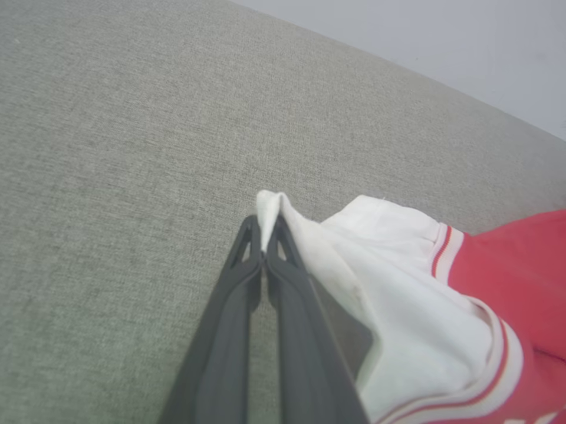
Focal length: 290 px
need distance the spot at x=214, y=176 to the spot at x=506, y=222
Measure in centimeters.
Approximately 23 centimeters.

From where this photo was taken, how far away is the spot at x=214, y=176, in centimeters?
That's 16 centimeters.

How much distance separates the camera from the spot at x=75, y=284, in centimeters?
The spot at x=75, y=284 sits about 11 centimeters away.

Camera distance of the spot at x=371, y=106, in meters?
0.26 meters from the camera.

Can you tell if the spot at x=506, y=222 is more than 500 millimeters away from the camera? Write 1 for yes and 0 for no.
0

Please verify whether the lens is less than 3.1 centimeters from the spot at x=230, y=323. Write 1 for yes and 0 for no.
0

